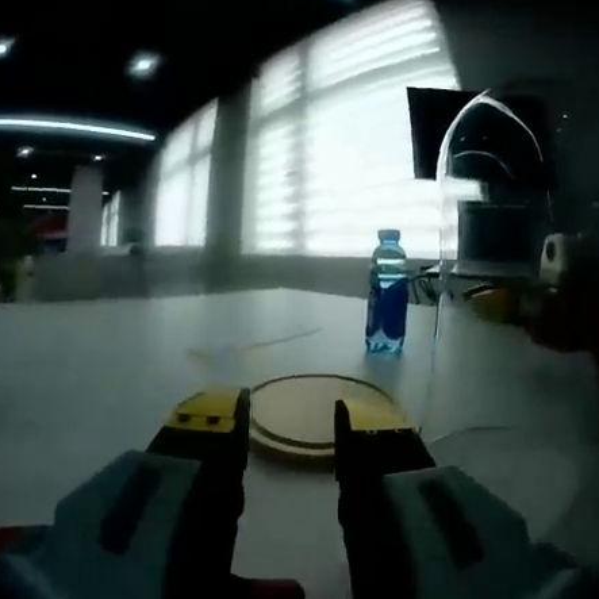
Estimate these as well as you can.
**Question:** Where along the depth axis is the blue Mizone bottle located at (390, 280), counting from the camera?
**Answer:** 46.3 centimeters

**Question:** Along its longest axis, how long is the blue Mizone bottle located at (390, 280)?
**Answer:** 20.8 centimeters

